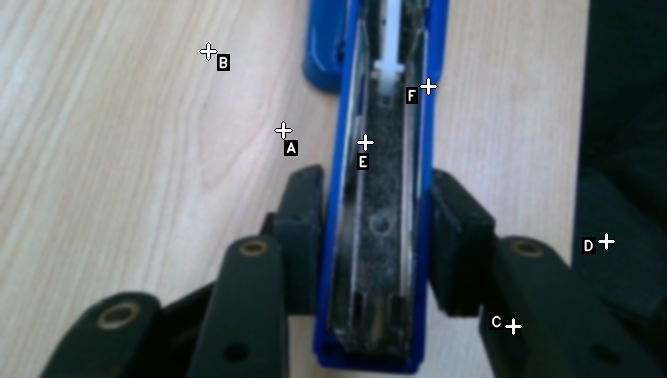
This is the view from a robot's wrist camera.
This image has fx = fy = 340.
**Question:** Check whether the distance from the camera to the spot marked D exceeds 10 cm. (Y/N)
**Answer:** Y

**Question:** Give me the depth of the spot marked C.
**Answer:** 6 cm

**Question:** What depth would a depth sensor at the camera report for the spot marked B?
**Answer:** 12 cm

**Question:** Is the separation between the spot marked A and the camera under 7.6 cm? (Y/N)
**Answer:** N

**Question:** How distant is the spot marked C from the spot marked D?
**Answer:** 16 cm

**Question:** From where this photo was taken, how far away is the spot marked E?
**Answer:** 8 cm

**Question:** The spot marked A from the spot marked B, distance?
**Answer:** 4 cm

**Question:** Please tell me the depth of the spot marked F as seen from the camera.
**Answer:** 9 cm

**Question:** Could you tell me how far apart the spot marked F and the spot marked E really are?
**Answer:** 2 cm

